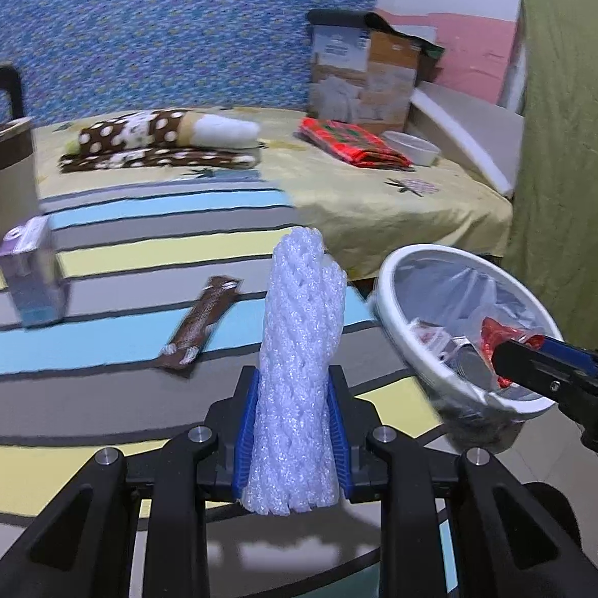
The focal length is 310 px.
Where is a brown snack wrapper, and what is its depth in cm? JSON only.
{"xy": [201, 323], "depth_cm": 21.2}
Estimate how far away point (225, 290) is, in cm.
23.5
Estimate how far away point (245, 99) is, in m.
1.237
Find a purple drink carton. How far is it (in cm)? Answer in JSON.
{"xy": [33, 277], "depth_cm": 16.1}
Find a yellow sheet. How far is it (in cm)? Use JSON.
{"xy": [374, 190], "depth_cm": 69.0}
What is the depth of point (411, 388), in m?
0.204
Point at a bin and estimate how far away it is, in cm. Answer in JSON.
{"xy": [394, 323], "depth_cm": 24.6}
